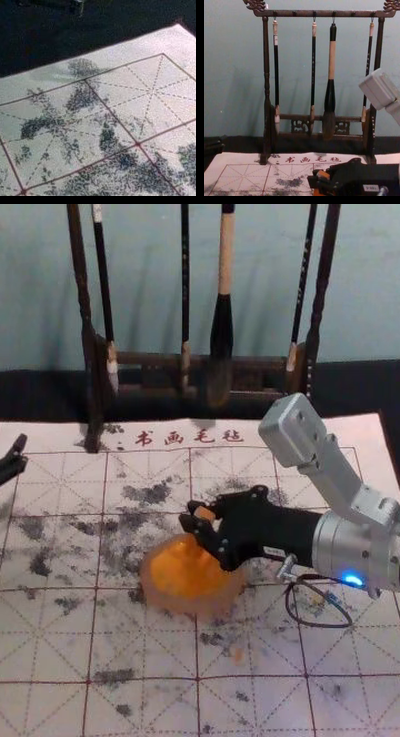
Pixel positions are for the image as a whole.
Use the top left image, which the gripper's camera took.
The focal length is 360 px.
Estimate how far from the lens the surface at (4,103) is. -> 13.2 inches
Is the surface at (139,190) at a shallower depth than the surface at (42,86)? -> Yes
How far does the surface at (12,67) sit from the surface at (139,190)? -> 7.6 inches
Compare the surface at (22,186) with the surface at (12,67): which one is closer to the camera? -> The surface at (22,186)
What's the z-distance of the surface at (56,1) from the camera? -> 10.5 inches
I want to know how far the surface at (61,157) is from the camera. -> 11.4 inches
